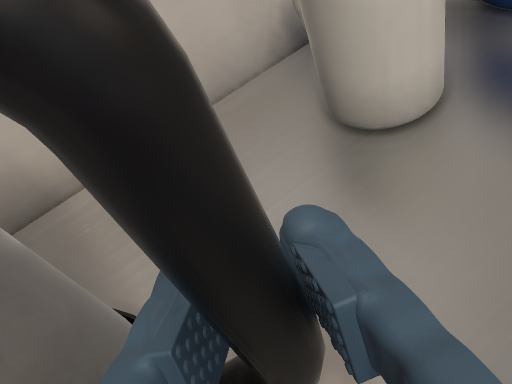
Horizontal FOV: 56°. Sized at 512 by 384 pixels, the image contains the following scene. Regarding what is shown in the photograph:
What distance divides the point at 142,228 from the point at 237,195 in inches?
0.64

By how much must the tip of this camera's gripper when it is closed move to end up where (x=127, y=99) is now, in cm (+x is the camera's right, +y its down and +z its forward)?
(-1.7, -3.2, -7.5)

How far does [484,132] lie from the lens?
273 millimetres

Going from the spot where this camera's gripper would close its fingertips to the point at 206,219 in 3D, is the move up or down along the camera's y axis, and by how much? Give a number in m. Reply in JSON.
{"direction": "up", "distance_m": 0.017}

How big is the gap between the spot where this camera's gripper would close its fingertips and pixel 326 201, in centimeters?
14.4

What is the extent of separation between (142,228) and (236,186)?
17 mm

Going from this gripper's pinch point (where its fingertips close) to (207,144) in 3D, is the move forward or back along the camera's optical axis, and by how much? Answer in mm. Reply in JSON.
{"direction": "back", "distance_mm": 63}

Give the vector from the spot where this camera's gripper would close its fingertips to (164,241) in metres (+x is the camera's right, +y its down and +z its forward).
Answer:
(-0.016, -0.013, -0.057)

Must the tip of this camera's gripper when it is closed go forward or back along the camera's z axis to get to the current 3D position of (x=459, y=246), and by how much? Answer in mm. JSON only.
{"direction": "forward", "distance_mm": 95}

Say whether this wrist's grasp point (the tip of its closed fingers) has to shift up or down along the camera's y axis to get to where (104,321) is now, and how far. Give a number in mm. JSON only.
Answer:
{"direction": "down", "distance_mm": 22}

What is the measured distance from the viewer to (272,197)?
0.29 m

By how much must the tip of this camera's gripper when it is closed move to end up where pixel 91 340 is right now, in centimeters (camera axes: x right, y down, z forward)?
(-5.0, 2.3, 0.8)

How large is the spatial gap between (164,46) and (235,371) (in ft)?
0.34

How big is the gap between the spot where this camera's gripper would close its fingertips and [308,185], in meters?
0.15

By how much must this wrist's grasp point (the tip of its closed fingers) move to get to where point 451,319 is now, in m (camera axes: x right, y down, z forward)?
(0.083, 0.034, 0.073)

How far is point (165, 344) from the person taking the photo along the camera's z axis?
3.88 inches

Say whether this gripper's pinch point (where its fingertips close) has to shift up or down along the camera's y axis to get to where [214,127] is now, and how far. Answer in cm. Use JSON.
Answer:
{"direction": "up", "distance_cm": 3.1}

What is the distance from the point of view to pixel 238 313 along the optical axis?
9.4 centimetres

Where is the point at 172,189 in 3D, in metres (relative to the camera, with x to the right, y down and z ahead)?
(-0.012, 0.000, 0.069)

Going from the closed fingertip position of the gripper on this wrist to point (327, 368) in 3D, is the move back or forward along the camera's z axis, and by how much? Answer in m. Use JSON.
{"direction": "forward", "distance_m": 0.073}
